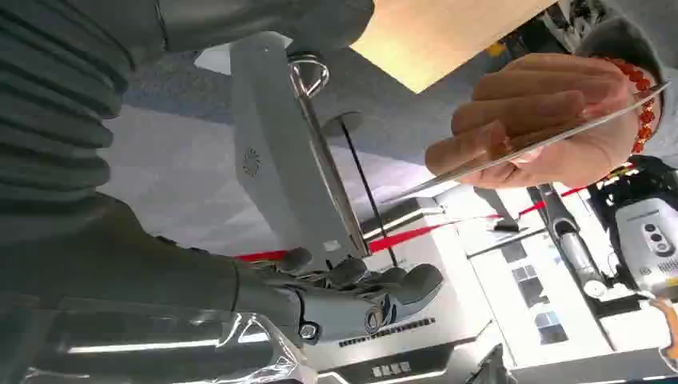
how about the spot at (x=111, y=156), is it farther than 4.2 meters from the camera
Write 1 for yes and 0 for no. 0
depth from camera for the spot at (x=501, y=270) 5.42 meters
how far away is the spot at (x=441, y=306) from the spot at (x=242, y=107) 4.85 meters
Distance of the spot at (x=242, y=107) from the lens? 1.17 meters
